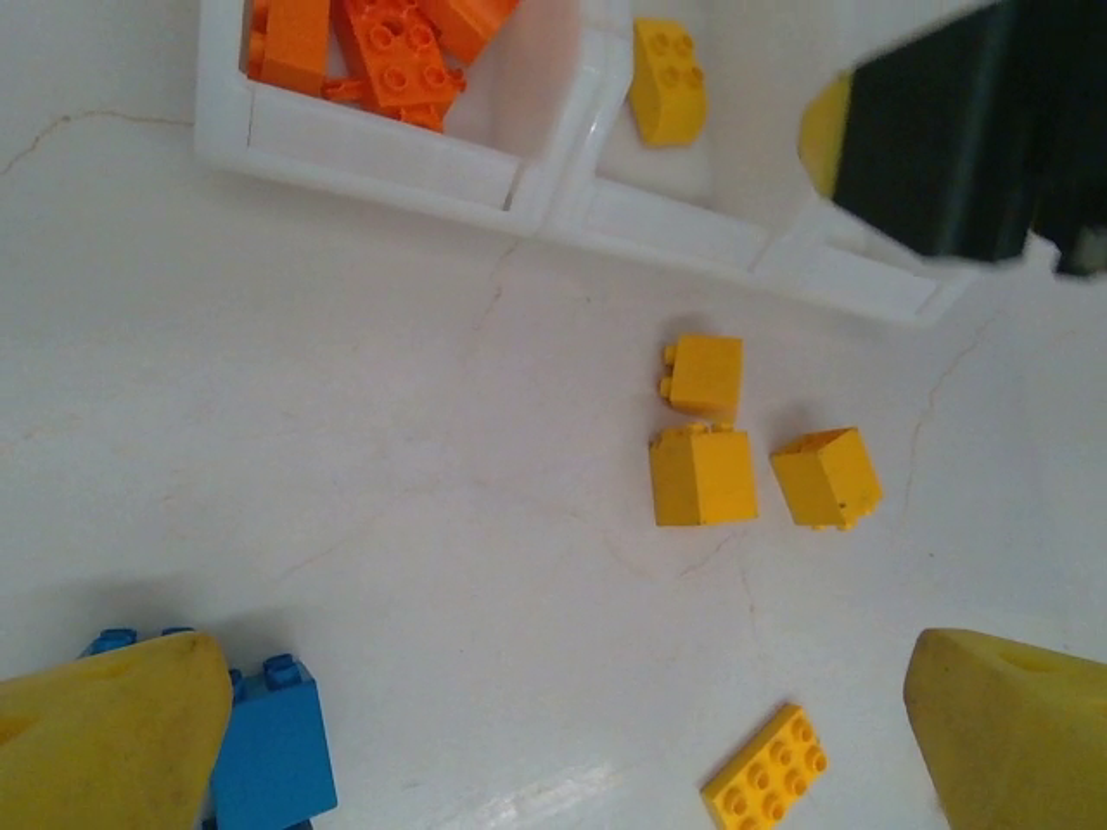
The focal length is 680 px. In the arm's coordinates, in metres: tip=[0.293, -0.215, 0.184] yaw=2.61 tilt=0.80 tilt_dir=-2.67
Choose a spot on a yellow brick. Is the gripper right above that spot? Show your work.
Yellow brick: at (824, 471)
Where the gripper would land: (331, 600)
Gap right in the image ≈ 0.213 m
Gap up in the image ≈ 0.051 m
Image right, in the arm's axes = (cos(yaw), sin(yaw)) = (cos(2.61), sin(2.61)) = (-0.862, 0.507)
Image up, in the arm's axes = (-sin(yaw), cos(yaw)) = (-0.507, -0.862)
Move = gap right * image right + gap up * image up = 0.213 * (-0.862, 0.507) + 0.051 * (-0.507, -0.862) = (-0.209, 0.064) m
New position = tip + move = (0.293, -0.215) + (-0.209, 0.064) = (0.084, -0.151) m
Distance to move = sqrt((-0.209)^2 + 0.064^2) = 0.219 m
Lined up (within 0.02 m)? 0.219 >= 0.02, so no
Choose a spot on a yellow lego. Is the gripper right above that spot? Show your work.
Yellow lego: at (758, 785)
Where the gripper would land: (331, 600)
Gap right in the image ≈ 0.186 m
Gap up in the image ≈ -0.088 m
Image right, in the arm's axes = (cos(yaw), sin(yaw)) = (cos(2.61), sin(2.61)) = (-0.862, 0.507)
Image up, in the arm's axes = (-sin(yaw), cos(yaw)) = (-0.507, -0.862)
Move = gap right * image right + gap up * image up = 0.186 * (-0.862, 0.507) + (-0.088) * (-0.507, -0.862) = (-0.116, 0.170) m
New position = tip + move = (0.293, -0.215) + (-0.116, 0.170) = (0.177, -0.045) m
Distance to move = sqrt((-0.116)^2 + 0.170^2) = 0.206 m
Lined up (within 0.02 m)? 0.206 >= 0.02, so no
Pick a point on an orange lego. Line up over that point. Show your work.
Orange lego: at (289, 33)
Where the gripper would land: (331, 600)
Gap right in the image ≈ -0.031 m
Gap up in the image ≈ 0.186 m
Image right, in the arm's axes = (cos(yaw), sin(yaw)) = (cos(2.61), sin(2.61)) = (-0.862, 0.507)
Image up, in the arm's axes = (-sin(yaw), cos(yaw)) = (-0.507, -0.862)
Move = gap right * image right + gap up * image up = -0.031 * (-0.862, 0.507) + 0.186 * (-0.507, -0.862) = (-0.068, -0.176) m
New position = tip + move = (0.293, -0.215) + (-0.068, -0.176) = (0.225, -0.391) m
Distance to move = sqrt((-0.068)^2 + (-0.176)^2) = 0.189 m
Already lined up (within 0.02 m)? 0.189 >= 0.02, so no
